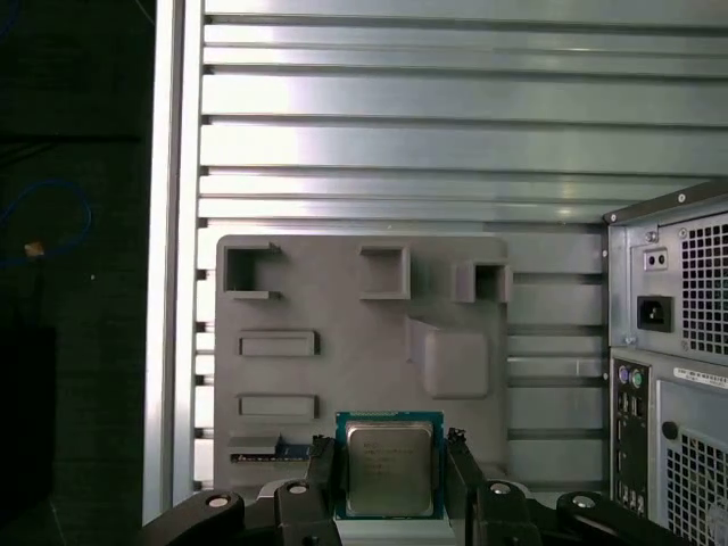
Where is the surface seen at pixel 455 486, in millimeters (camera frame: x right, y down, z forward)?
(26, 58, 126)

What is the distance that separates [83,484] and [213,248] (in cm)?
114.8

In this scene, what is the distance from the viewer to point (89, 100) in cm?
117.4

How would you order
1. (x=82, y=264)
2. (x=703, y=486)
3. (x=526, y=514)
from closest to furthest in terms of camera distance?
(x=526, y=514) < (x=703, y=486) < (x=82, y=264)

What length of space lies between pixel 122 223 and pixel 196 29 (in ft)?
3.185

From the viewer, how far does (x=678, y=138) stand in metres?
0.352

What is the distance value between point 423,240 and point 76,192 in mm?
1172

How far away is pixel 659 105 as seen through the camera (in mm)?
352

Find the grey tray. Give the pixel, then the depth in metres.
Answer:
[342,320], 0.333 metres

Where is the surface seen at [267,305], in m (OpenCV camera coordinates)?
(-0.071, 0.020, 0.332)

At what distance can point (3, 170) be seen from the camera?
1.164 meters

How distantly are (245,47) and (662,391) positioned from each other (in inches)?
15.01

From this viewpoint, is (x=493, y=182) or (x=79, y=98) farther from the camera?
(x=79, y=98)

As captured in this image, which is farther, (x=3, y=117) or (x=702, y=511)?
(x=3, y=117)

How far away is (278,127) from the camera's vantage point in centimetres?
34.5

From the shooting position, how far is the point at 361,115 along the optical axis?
34.6 centimetres

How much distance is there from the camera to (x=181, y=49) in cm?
34.8

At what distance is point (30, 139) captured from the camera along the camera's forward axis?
1.035 m

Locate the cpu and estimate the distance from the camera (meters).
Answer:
(389,464), 0.149 meters
